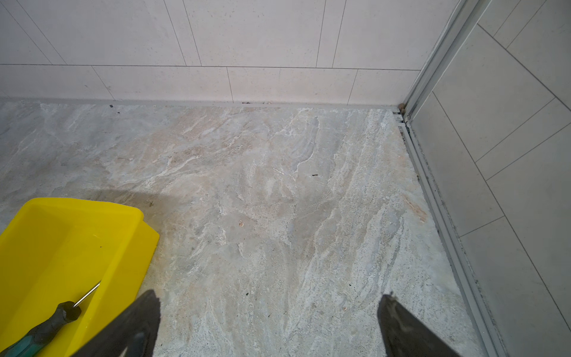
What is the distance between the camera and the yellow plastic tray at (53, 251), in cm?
about 32.1 centimeters
